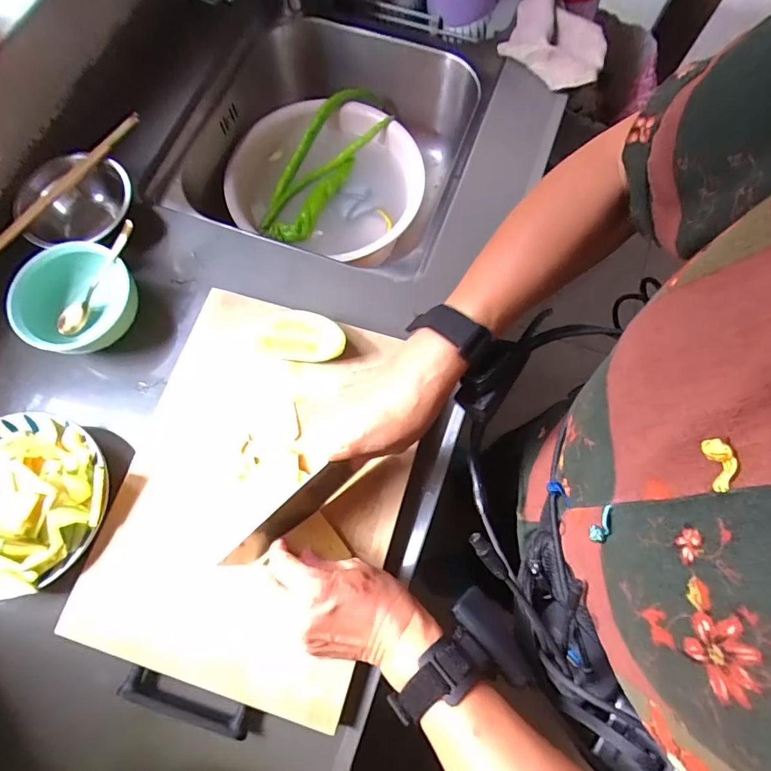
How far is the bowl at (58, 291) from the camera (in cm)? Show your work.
Edges: (5, 299), (138, 299)
Physical size ≈ 15.2 cm
Size in pixels = 138 - 5 = 133 px
Focal length ≈ 440 px
Distance from the camera = focal length · physical size / size in pixels = 440 · 15.2 / 133 = 50.3 cm
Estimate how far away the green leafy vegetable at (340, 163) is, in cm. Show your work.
Edges: (370, 93), (269, 237)
Physical size ≈ 29.2 cm
Size in pixels = √((370 - 269)² + (237 - 93)²) = 176 px
Distance from the camera = focal length · physical size / size in pixels = 440 · 29.2 / 176 = 73.0 cm
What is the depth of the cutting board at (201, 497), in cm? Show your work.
Edges: (346, 323), (211, 693)
Physical size ≈ 40.1 cm
Size in pixels = √((346 - 211)² + (693 - 323)²) = 394 px
Distance from the camera = focal length · physical size / size in pixels = 440 · 40.1 / 394 = 44.8 cm
